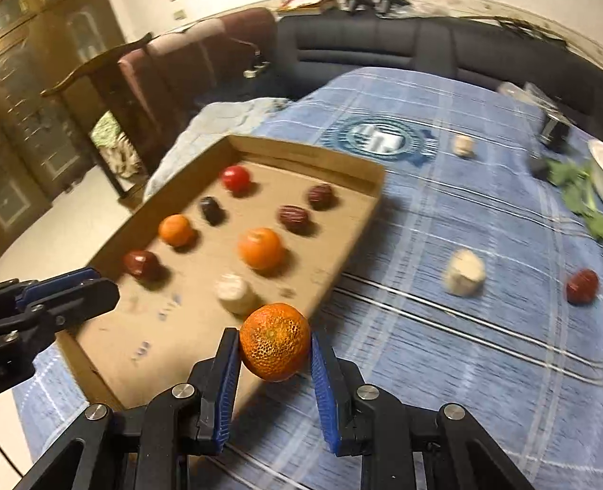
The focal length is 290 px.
[INFO] dist the spot at pixel (502, 253) to the pale chunk located at (464, 272) (centimetres): 6.7
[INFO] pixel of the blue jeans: blue jeans not visible
[INFO] the spot at pixel (343, 117) depth value (centimetres): 41.2
[INFO] blue checked tablecloth position in the image: (487, 348)
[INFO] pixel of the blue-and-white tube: not in view
